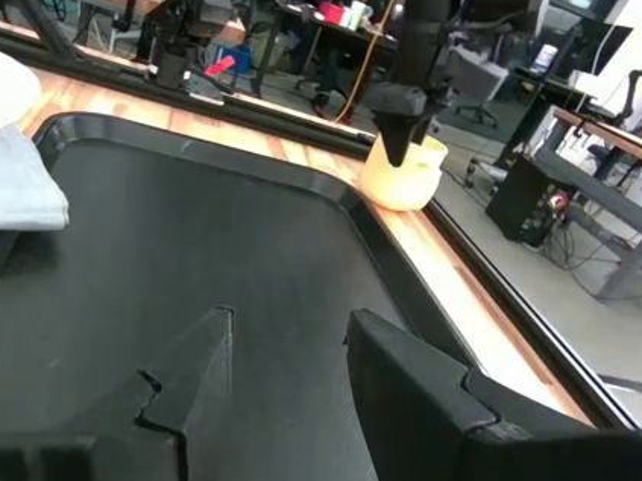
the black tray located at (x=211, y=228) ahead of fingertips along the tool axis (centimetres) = 33
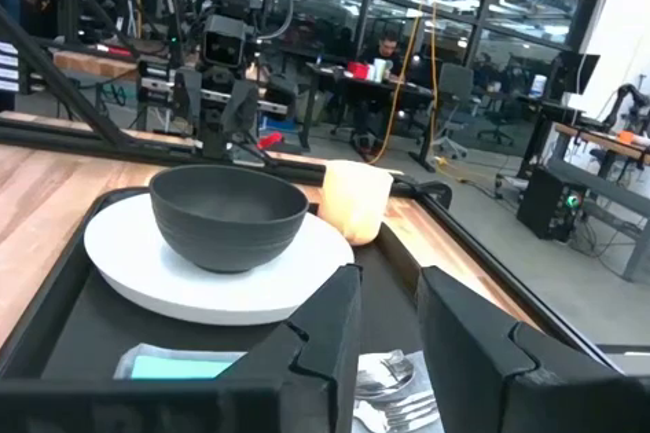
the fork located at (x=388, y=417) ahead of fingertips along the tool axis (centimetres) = 14
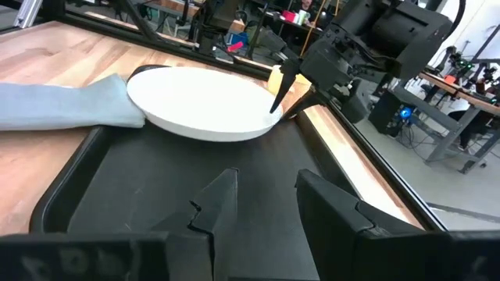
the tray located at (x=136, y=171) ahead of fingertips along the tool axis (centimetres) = 16
